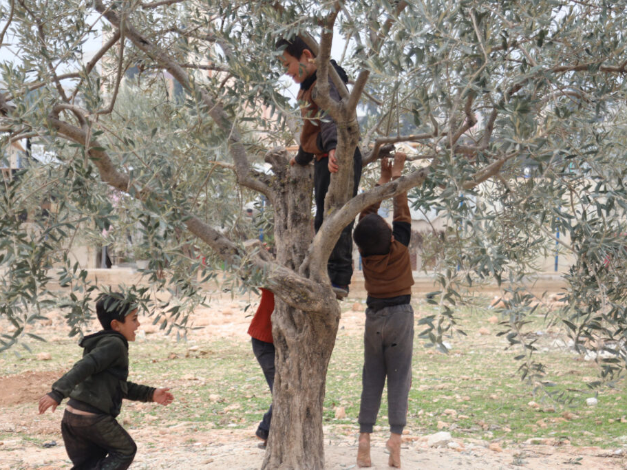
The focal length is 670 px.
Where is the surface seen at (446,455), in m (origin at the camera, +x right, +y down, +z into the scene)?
(1.13, 1.88, 5.72)

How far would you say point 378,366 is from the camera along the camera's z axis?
15.6ft

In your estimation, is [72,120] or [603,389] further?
[603,389]

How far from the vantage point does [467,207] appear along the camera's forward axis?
9.28 feet

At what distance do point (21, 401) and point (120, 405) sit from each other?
4.84 meters

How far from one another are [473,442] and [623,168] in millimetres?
3413

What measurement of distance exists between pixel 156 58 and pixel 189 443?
3.80m

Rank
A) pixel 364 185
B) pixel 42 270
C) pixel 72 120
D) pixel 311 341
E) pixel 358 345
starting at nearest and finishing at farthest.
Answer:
1. pixel 42 270
2. pixel 311 341
3. pixel 72 120
4. pixel 364 185
5. pixel 358 345

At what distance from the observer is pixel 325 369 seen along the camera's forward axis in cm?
449

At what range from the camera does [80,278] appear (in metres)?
3.36

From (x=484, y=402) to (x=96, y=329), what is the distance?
26.8 feet

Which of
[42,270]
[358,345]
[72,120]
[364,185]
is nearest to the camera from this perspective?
[42,270]

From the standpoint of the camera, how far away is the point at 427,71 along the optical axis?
2946 mm

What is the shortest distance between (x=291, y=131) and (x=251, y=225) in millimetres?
1497

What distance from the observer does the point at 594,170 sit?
340 cm

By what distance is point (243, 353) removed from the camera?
11728mm

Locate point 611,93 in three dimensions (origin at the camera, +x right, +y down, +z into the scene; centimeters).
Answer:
(170, -81, 384)

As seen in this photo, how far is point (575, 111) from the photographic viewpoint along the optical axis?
356cm

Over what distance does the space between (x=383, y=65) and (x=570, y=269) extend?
2007 millimetres

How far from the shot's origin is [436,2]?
9.30ft

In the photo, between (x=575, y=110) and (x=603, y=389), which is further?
(x=603, y=389)

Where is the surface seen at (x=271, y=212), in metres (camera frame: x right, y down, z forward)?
(-0.34, -0.18, 5.49)

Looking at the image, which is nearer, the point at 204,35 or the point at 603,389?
the point at 204,35
